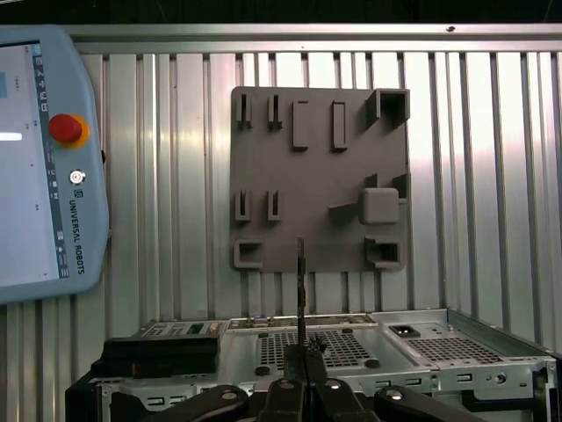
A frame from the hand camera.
How far is the teach pendant seen at 45,167 from where the picture was taken?
A. 371 mm
B. 187 mm
A.
240 mm: is the holder tray seen at 316,176 farther than that from the camera?
A. No
B. Yes
B.
Estimate how far from the lens point 154,63 is.
A. 770 mm
B. 219 mm
C. 117 mm
D. 411 mm
D.
